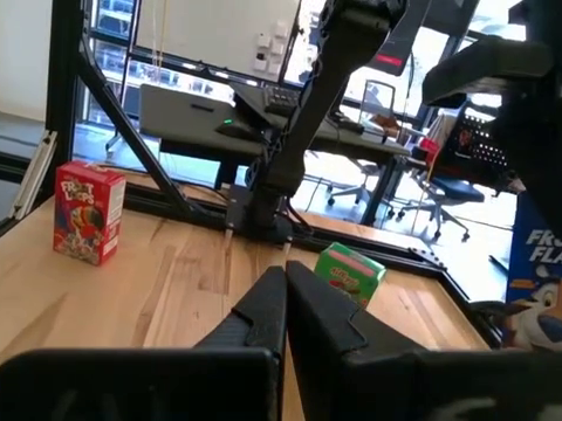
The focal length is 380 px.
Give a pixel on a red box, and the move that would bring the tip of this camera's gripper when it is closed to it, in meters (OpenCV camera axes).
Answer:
(90, 211), offset (-0.241, -0.018, 0.348)

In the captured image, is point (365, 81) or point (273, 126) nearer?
point (273, 126)

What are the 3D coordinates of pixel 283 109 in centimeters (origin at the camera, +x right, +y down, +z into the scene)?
(0.6, -29.5, 111.0)

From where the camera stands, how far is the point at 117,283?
1.542 feet

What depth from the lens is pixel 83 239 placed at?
1.553 ft

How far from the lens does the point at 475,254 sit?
341.0 cm

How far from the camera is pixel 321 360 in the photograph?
70mm

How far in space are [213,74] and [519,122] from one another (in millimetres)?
3016

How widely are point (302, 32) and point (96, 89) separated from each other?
8.762ft

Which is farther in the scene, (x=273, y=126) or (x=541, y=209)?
(x=273, y=126)

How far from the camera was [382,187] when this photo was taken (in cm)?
275.7

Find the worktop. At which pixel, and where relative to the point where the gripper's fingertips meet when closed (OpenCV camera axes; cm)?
(104, 291), offset (-21.8, 8.1, 34.0)

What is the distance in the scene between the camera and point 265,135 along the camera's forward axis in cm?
110.0

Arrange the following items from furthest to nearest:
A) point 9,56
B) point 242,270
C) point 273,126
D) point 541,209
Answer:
1. point 9,56
2. point 273,126
3. point 242,270
4. point 541,209

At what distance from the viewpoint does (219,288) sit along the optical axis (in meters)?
0.53

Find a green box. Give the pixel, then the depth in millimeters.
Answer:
[349, 271], 440 millimeters

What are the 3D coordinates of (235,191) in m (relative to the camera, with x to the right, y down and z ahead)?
(-0.096, -0.041, 0.796)

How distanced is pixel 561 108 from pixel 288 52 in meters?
2.98

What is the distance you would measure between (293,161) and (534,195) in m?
0.40

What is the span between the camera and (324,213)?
3.24 meters
